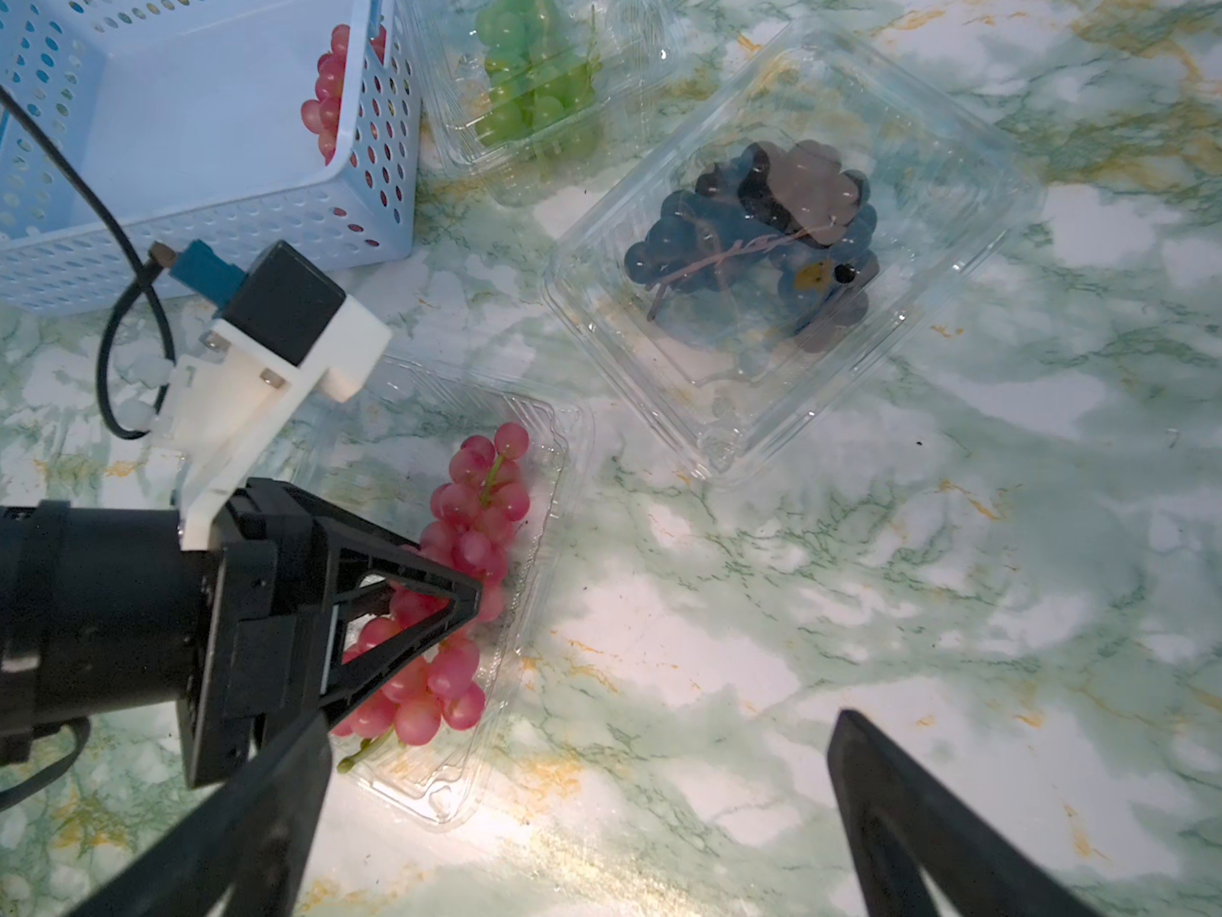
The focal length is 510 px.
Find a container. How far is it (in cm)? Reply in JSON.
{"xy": [743, 335], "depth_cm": 27.0}
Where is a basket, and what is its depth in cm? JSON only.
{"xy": [167, 90], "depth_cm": 41.8}
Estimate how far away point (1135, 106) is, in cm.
25.5
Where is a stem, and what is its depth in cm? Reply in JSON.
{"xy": [371, 743], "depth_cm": 26.0}
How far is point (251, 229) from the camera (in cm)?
29.1
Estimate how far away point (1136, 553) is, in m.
0.214
